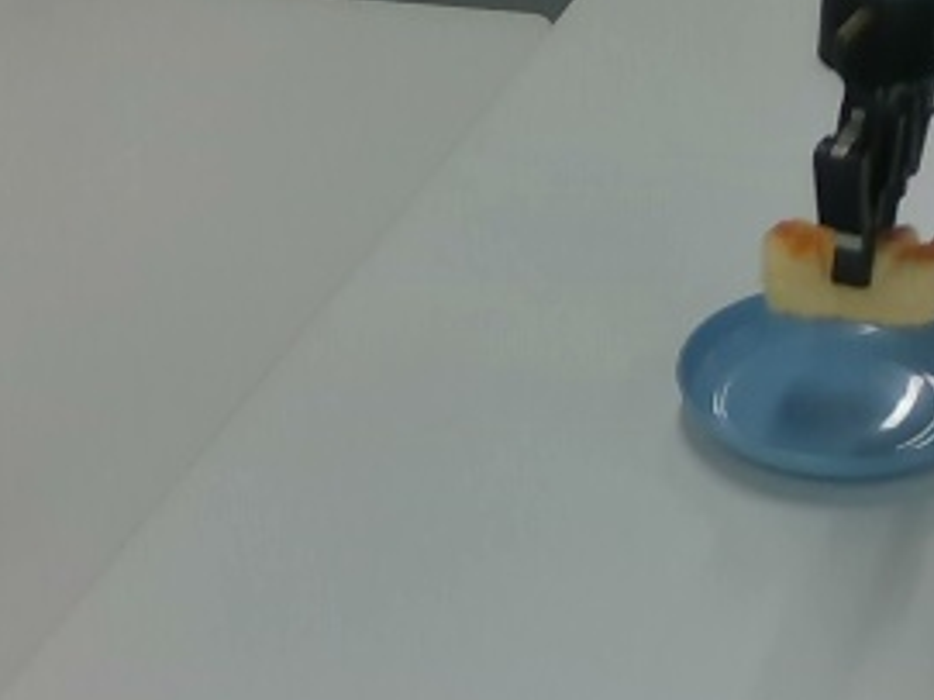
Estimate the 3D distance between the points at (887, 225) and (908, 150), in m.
0.05
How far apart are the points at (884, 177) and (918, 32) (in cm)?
8.7
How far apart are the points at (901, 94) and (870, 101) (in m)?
0.04
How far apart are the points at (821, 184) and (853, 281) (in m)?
0.08
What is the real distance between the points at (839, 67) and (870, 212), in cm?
8.6
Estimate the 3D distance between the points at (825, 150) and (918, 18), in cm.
8.2
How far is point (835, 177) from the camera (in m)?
1.13
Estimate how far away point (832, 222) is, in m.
1.16
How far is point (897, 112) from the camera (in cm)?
114.7
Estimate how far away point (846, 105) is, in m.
1.13
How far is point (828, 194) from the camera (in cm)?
114.4
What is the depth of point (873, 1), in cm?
112.1
